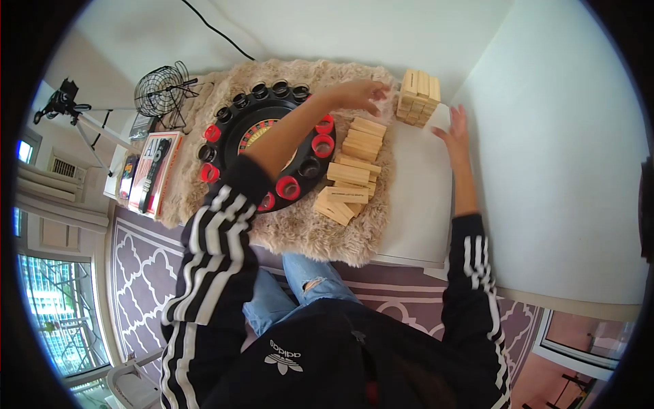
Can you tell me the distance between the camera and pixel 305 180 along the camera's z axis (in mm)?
359

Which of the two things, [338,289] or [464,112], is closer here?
[464,112]

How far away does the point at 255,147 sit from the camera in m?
0.237

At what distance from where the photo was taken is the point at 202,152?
368 mm

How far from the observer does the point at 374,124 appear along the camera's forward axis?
0.402 metres

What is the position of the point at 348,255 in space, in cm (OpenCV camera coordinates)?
(2.2, 8.3, 36.9)

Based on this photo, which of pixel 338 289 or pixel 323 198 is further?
pixel 338 289

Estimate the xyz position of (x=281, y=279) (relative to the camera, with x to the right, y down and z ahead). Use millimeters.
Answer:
(-200, 255, 716)

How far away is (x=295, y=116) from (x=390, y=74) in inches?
12.82

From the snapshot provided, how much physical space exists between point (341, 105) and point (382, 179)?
16.3 centimetres

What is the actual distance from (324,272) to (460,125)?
1.773 feet

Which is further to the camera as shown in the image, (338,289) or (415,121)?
(338,289)

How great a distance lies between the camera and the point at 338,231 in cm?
37.5

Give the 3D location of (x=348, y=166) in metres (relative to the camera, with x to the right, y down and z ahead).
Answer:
(0.020, -0.070, 0.340)

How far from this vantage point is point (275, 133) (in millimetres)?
242

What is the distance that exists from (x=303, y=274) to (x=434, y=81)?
603 millimetres

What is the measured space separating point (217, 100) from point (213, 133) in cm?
13.6

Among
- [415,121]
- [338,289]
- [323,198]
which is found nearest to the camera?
[323,198]

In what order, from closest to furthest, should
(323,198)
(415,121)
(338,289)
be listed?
(323,198), (415,121), (338,289)

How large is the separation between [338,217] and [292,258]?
1.184 feet

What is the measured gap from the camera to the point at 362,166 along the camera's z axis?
340 millimetres

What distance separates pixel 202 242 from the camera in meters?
0.157

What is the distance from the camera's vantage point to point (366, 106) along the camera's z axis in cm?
31.7
